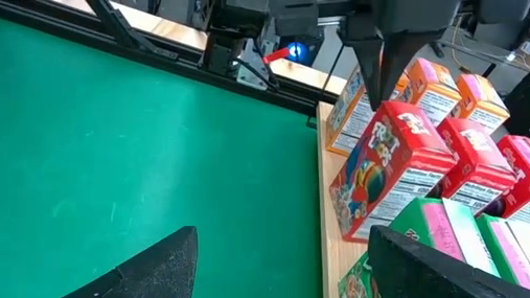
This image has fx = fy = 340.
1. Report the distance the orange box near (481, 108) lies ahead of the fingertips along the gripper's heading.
~28.0 centimetres.
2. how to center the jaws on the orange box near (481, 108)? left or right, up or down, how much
Right: 23.2 centimetres, then up: 0.6 centimetres.
